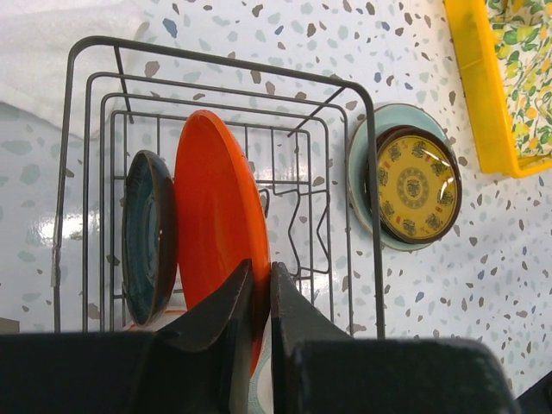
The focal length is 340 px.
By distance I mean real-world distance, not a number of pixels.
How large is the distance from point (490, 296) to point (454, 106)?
12.25 inches

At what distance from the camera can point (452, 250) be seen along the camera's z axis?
51.0 centimetres

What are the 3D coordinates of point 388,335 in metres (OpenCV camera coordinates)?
(0.144, 0.170, 0.451)

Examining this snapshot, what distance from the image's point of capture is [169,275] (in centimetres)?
22.8

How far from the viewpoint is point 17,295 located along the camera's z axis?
0.291 meters

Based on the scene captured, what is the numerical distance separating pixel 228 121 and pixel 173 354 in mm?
358

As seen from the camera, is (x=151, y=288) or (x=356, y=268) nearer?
(x=151, y=288)

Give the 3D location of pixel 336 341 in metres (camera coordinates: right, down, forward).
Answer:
(0.006, 0.014, 0.035)

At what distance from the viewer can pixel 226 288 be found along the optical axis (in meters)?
0.104

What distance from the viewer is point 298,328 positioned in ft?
0.247

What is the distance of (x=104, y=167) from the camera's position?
1.057 feet

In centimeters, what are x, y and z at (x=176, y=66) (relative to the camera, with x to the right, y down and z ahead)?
(-11.3, -15.3, 35.8)

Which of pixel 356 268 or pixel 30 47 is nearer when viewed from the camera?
pixel 30 47

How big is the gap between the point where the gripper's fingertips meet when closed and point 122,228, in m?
0.188

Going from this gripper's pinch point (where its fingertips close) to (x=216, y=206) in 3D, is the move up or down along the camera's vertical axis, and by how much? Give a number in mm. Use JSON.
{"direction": "up", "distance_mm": 26}

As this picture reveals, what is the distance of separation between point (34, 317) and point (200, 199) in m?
0.210

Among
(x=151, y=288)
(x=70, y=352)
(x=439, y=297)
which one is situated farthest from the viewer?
(x=439, y=297)

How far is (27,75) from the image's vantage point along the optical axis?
292 mm

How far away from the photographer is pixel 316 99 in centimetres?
42.6

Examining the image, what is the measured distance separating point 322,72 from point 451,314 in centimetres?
39.8

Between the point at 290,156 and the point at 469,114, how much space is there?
0.336 m

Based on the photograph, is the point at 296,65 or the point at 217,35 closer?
the point at 217,35

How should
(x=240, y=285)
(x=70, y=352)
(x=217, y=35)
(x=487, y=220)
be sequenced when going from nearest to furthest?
(x=70, y=352) < (x=240, y=285) < (x=217, y=35) < (x=487, y=220)

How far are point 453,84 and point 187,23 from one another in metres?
0.412

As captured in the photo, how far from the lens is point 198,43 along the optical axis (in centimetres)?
36.9

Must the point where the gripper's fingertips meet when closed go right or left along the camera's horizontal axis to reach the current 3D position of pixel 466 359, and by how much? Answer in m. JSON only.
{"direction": "right", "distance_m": 0.026}

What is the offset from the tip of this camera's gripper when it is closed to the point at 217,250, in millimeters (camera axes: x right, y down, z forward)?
(-31, 1, 59)
